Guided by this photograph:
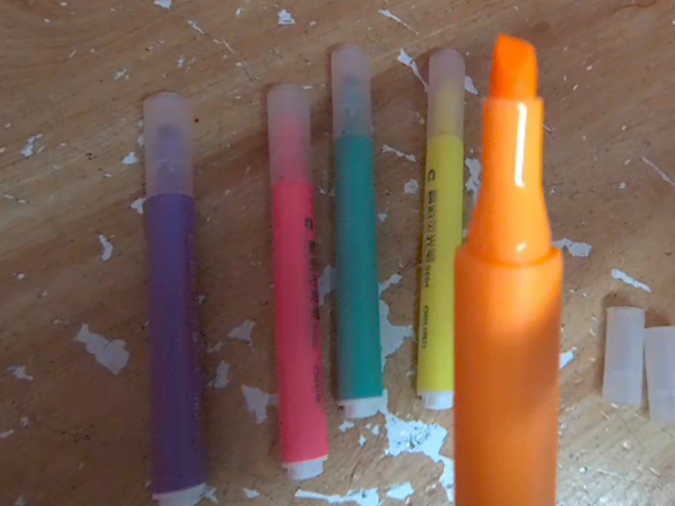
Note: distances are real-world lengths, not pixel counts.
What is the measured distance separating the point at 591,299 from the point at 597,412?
0.043m

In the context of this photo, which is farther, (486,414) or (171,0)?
(171,0)

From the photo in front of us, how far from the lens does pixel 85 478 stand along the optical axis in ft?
0.752

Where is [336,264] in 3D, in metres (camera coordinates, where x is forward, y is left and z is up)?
(0.234, -0.002, -0.004)

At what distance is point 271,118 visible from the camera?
0.241 m

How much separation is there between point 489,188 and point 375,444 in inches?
6.70

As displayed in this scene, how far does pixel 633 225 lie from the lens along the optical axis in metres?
0.241

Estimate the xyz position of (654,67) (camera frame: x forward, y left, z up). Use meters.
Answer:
(0.255, -0.150, 0.083)

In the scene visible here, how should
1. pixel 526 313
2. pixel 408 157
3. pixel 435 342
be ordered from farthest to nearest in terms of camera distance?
pixel 408 157, pixel 435 342, pixel 526 313

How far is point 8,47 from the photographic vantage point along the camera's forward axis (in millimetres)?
257

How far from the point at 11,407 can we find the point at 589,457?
203 mm

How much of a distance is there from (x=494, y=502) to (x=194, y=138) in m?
0.199

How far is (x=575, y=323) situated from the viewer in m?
0.234

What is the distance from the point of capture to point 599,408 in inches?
8.97

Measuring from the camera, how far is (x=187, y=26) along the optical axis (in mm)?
259

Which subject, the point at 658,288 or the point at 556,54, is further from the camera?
the point at 556,54

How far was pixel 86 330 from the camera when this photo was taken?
0.238m

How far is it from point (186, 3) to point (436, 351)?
0.541ft

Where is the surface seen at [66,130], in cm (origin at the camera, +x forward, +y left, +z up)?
(25.1, 9.4, 4.3)

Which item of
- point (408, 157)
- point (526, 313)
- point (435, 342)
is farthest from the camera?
point (408, 157)

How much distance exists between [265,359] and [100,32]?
135 millimetres

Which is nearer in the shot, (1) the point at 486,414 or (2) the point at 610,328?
(1) the point at 486,414

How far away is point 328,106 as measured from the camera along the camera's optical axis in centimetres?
25.3
